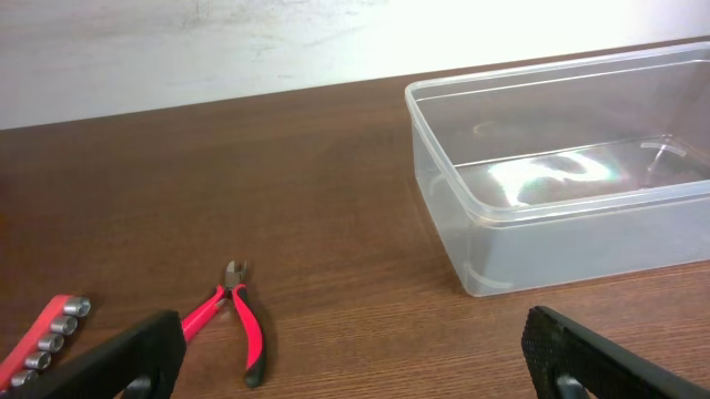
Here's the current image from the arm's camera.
Query: Give the fingertip-relative position of the orange socket rail at (41,338), gripper frame.
Result: 0.223 m left / 0.128 m down / 0.113 m forward.
